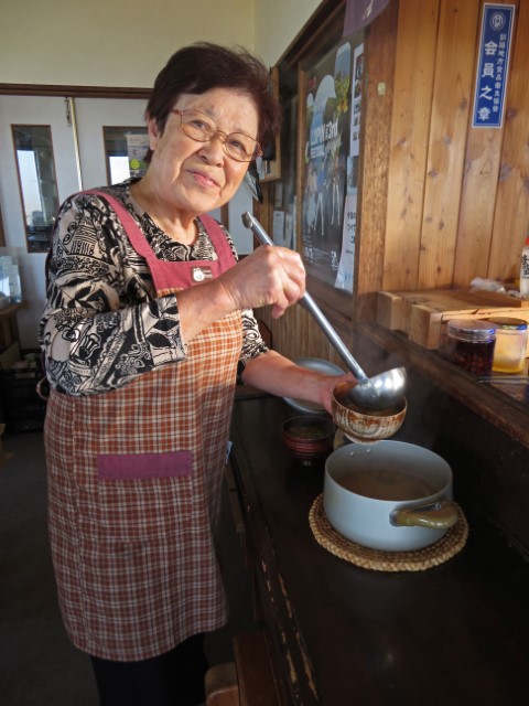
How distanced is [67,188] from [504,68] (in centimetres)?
317

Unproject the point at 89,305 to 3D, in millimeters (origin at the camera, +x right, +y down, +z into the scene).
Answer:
(-315, -87, 877)

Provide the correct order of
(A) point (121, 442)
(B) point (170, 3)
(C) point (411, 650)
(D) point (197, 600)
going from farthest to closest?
(B) point (170, 3)
(D) point (197, 600)
(A) point (121, 442)
(C) point (411, 650)

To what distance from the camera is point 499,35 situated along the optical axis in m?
1.25

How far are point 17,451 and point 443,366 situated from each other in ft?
9.90

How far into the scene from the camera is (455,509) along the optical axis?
0.80m

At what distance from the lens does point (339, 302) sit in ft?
5.62

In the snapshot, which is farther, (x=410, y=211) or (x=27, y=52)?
(x=27, y=52)

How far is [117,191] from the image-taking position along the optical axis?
106 cm

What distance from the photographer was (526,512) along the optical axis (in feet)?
3.00

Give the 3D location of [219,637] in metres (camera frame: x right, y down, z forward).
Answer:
(-0.17, 1.07, 1.84)

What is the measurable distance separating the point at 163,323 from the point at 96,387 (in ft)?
0.54

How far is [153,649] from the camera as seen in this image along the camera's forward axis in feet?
3.89

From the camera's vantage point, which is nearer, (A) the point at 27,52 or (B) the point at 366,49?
(B) the point at 366,49

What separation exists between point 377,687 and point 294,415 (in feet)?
2.96

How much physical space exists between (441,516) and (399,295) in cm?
73

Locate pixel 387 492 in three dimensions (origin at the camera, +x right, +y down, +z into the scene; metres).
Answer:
(0.24, 0.28, 0.96)

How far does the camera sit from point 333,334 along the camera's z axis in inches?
36.2

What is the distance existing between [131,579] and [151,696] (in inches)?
15.8

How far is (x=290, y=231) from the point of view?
8.33 feet

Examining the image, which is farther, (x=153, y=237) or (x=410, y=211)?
(x=410, y=211)

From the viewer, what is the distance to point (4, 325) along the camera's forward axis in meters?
3.68

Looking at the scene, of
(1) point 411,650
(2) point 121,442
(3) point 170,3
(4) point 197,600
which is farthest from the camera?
(3) point 170,3
